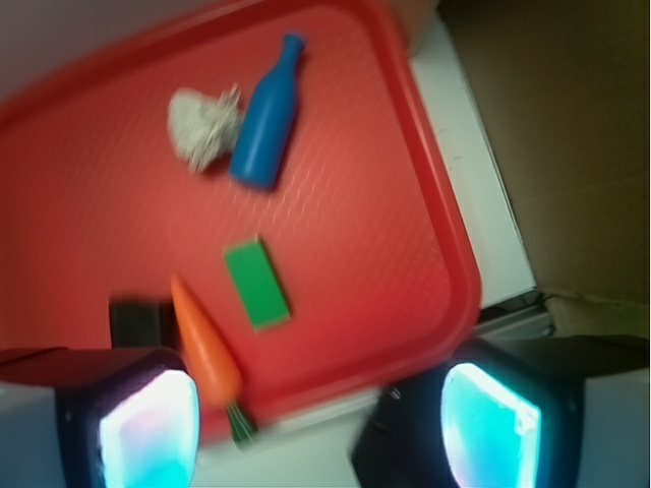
[request] Guess how far the blue bottle seen at (x=264, y=127) is from the lens. In mm, please. Reply in plain English.
[reply] The z-distance from the camera to the blue bottle seen at (x=264, y=127) is 241 millimeters.
[request] Guess how far point (x=238, y=119) is from the lens. In mm, please. Reply in plain English.
[reply] The z-distance from the camera to point (x=238, y=119) is 247 millimeters.
[request] Guess how far point (x=198, y=254) is from the lens. In mm, please. Reply in plain English.
[reply] The z-distance from the camera to point (x=198, y=254) is 264 millimeters.
